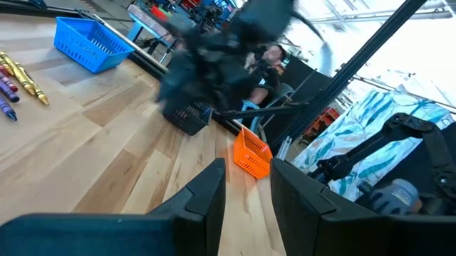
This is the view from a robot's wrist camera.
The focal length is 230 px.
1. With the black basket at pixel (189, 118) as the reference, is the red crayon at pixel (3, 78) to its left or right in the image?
left
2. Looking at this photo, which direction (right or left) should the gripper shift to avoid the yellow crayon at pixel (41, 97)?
right
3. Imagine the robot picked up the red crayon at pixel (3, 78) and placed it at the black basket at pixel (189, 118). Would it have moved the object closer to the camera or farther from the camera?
farther
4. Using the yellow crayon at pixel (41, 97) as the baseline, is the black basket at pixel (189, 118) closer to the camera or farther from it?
farther
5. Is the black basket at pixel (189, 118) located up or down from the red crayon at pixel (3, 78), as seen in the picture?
down
